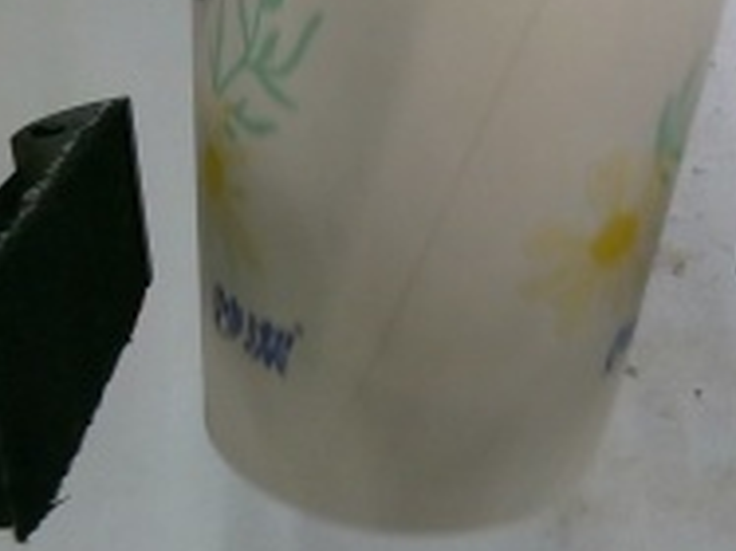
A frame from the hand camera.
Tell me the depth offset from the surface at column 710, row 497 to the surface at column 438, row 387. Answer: -11.5 centimeters
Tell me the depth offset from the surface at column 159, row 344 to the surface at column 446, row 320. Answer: -11.1 centimeters
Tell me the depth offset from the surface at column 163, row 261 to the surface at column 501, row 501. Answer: -10.1 centimeters
